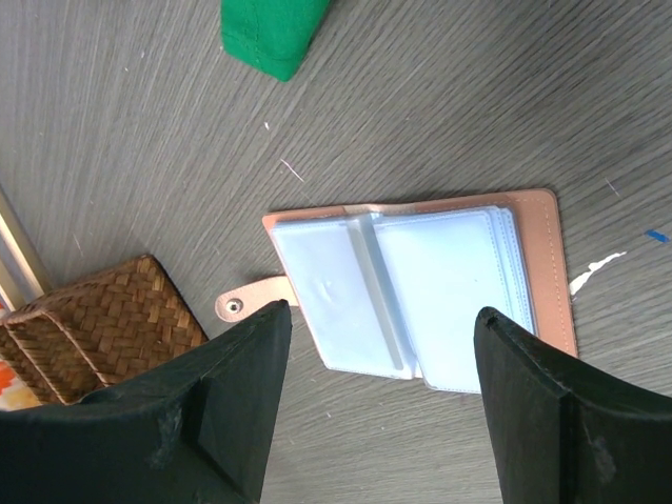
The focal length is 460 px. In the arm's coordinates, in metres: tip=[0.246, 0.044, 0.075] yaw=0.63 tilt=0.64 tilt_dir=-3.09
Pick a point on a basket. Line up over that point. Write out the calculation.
Basket: pixel (111, 325)
Going straight down, the gripper lands at: (453, 243)
Offset right in the picture ≈ -0.236 m
Offset up in the picture ≈ -0.114 m
Picture right, in the arm's axes = (cos(yaw), sin(yaw)) = (cos(0.63), sin(0.63)) = (0.808, 0.589)
Picture up, in the arm's axes = (-sin(yaw), cos(yaw)) = (-0.589, 0.808)
Move = offset right × picture right + offset up × picture up = -0.236 × (0.808, 0.589) + (-0.114) × (-0.589, 0.808) = (-0.124, -0.231) m
Target = tip + move = (0.246, 0.044) + (-0.124, -0.231) = (0.122, -0.187) m
Length of the move = √((-0.124)² + (-0.231)²) = 0.262 m
Lined up before moving (within 0.02 m)? 0.262 ≥ 0.02, so no
